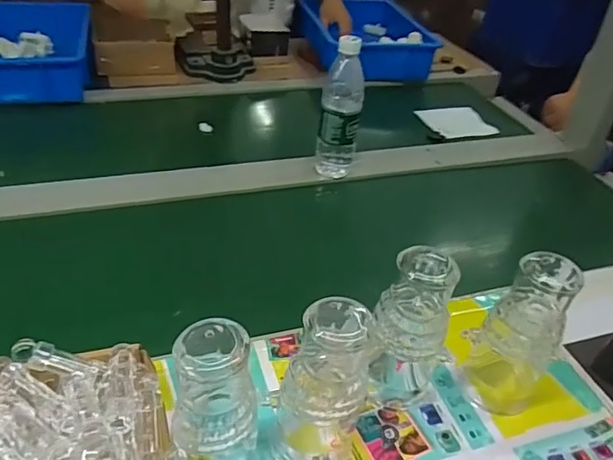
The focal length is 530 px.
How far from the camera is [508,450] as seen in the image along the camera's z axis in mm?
523

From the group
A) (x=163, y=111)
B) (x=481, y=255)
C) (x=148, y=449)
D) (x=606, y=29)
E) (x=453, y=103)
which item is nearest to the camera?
(x=148, y=449)

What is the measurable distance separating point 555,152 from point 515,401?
0.721m

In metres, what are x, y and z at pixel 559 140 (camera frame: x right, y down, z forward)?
(0.529, -0.188, 1.103)

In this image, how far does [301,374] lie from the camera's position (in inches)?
16.60

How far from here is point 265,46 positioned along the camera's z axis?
126.5cm

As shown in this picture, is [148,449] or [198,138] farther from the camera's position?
[198,138]

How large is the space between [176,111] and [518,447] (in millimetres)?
932

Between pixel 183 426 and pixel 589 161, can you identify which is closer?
pixel 183 426

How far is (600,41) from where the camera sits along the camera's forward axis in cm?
100.4

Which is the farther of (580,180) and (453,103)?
(453,103)

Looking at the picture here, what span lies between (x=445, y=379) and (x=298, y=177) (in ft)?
1.539

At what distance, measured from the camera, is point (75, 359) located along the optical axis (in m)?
0.476

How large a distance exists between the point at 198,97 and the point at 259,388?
79.1 cm

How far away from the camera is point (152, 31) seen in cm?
132.4

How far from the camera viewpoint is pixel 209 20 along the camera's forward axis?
1247mm

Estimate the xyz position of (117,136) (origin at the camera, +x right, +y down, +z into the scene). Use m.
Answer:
(-0.400, -0.198, 1.118)

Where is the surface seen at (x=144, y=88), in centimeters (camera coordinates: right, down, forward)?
(-35.0, -30.6, 114.0)

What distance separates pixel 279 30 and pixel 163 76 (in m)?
0.311

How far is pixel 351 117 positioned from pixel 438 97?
52.6 centimetres

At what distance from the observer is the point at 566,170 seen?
3.395ft

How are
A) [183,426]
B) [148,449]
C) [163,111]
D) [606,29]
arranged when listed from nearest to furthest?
[183,426], [148,449], [606,29], [163,111]

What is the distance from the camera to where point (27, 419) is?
0.441 meters
